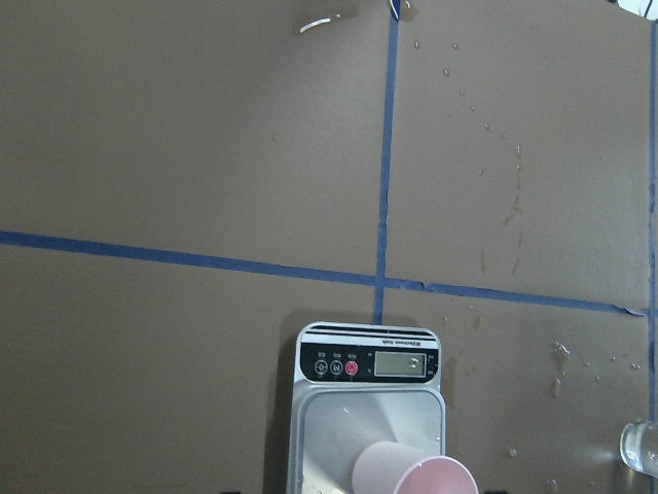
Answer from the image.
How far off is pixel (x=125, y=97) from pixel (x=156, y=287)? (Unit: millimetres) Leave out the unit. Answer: 160
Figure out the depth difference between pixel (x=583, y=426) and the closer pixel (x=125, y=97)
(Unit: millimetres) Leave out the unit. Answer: 155
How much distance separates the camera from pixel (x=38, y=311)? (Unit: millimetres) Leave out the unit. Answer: 361
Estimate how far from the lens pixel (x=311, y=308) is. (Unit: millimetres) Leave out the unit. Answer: 442
